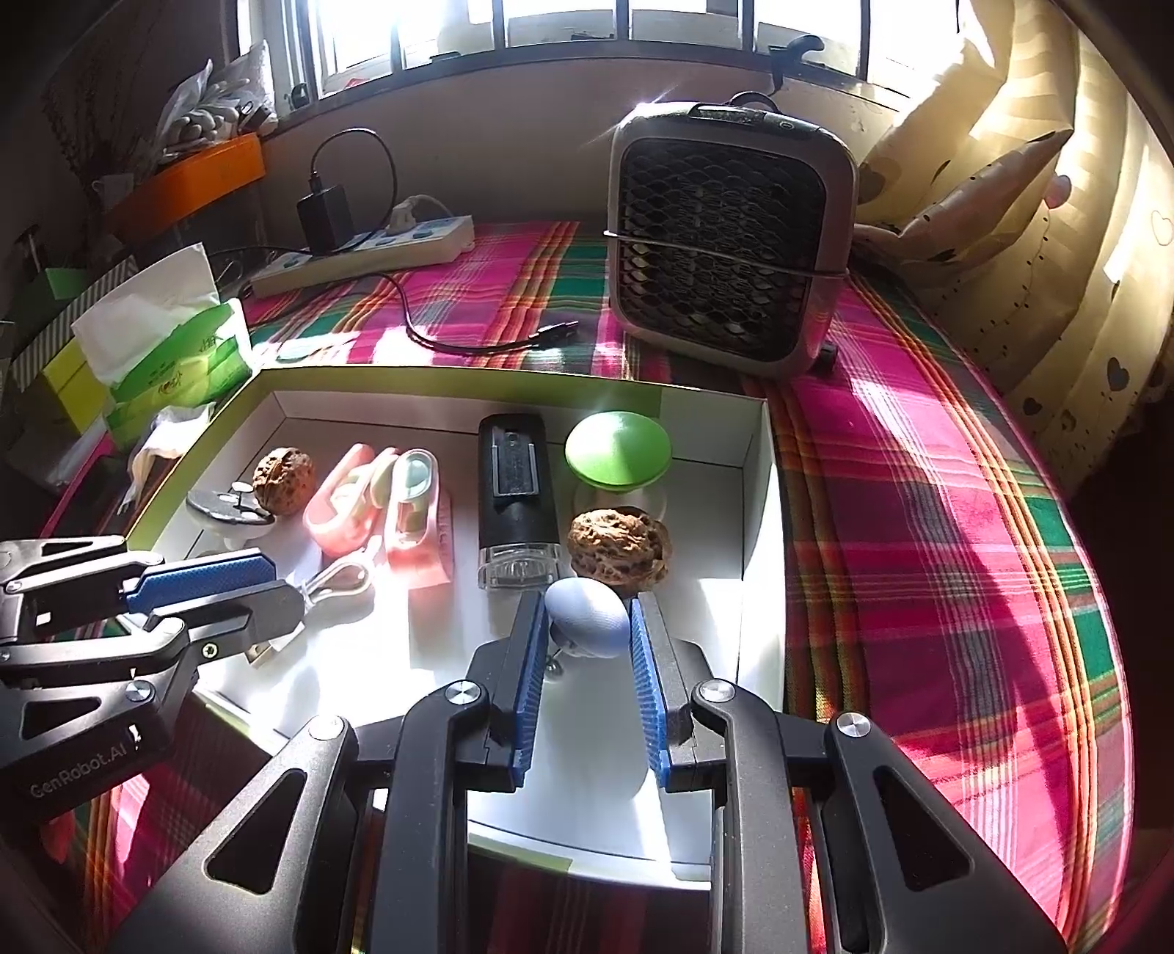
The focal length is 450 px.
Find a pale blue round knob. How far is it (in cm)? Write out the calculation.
Pixel: (589, 615)
Edges: (548, 617), (627, 617)
Apparent size = 627 - 548 = 79 px
Physical size ~ 2.0 cm
Distance from the camera = focal length * physical size / apparent size = 450 * 2.0 / 79 = 11.4 cm
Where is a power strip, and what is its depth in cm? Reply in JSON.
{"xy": [367, 254], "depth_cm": 34.0}
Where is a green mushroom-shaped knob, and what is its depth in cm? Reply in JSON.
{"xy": [618, 448], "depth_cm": 14.0}
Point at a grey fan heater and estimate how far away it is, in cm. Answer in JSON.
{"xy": [727, 235], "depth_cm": 16.5}
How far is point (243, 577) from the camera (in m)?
0.119
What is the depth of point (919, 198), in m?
0.281
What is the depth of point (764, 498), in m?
0.133
